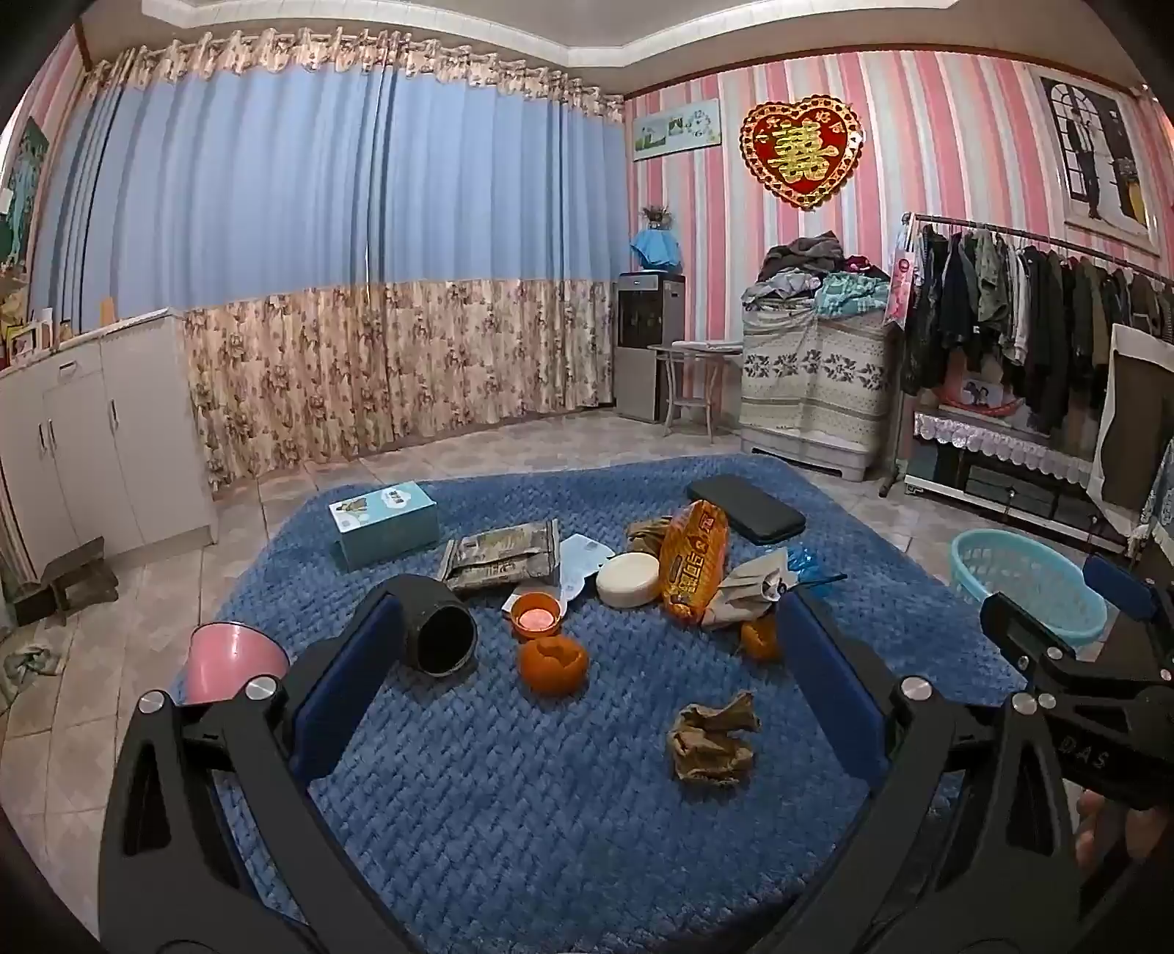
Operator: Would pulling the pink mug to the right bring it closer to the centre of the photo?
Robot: Yes
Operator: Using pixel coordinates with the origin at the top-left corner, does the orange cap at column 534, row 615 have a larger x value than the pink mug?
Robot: Yes
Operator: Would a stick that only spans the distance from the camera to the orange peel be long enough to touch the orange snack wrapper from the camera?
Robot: No
